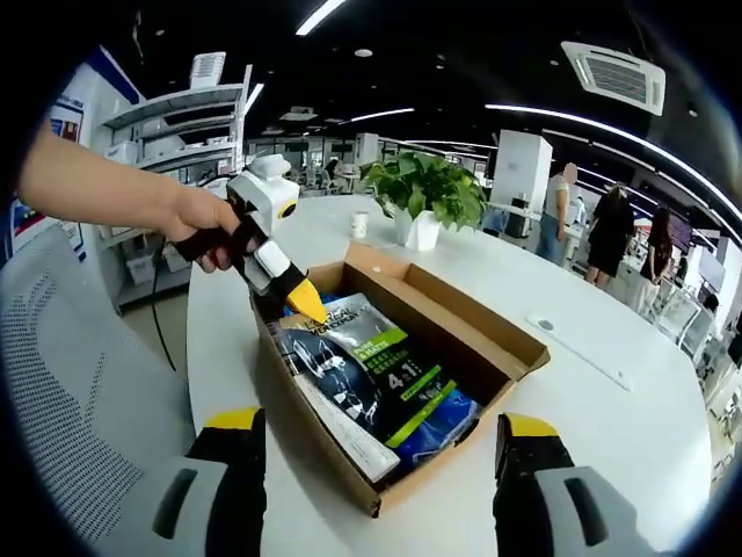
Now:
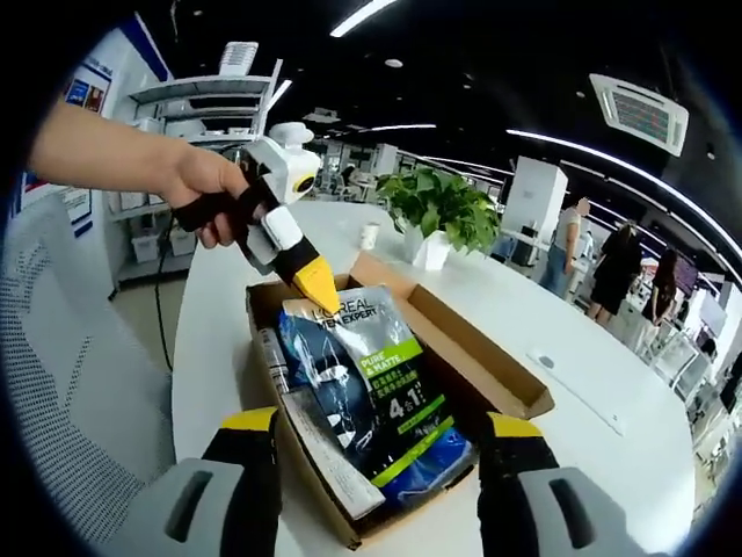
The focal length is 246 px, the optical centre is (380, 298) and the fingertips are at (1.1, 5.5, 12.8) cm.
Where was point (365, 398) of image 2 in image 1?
[364, 376]
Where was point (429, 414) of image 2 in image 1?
[429, 381]
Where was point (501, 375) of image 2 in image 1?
[500, 339]
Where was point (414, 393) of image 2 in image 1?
[409, 367]
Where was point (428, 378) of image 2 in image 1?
[422, 351]
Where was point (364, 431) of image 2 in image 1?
[369, 402]
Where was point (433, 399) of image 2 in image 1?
[429, 369]
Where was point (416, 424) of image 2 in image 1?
[418, 391]
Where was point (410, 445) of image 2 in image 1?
[417, 408]
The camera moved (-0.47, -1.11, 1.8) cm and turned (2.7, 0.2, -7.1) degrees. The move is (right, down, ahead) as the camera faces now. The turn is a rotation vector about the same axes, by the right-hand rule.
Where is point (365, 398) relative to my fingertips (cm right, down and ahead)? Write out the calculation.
In image 1: (364, 376)
Lens distortion: too large to triangulate
Depth by eye ≈ 18.1 cm
Right of the camera ≈ -1.1 cm
Down from the camera ≈ 7.7 cm
From the fingertips = (right, down, depth) - fingertips = (-1.1, 7.7, 18.1) - (1.1, 5.5, 12.8) = (-2.2, 2.2, 5.3) cm
Between the fingers? no
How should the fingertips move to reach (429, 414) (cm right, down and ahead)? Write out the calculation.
In image 1: (429, 381)
Lens distortion: too large to triangulate
Depth by eye ≈ 19.7 cm
Right of the camera ≈ 4.4 cm
Down from the camera ≈ 10.2 cm
From the fingertips = (right, down, depth) - fingertips = (4.4, 10.2, 19.7) - (1.1, 5.5, 12.8) = (3.3, 4.7, 6.9) cm
Between the fingers? no
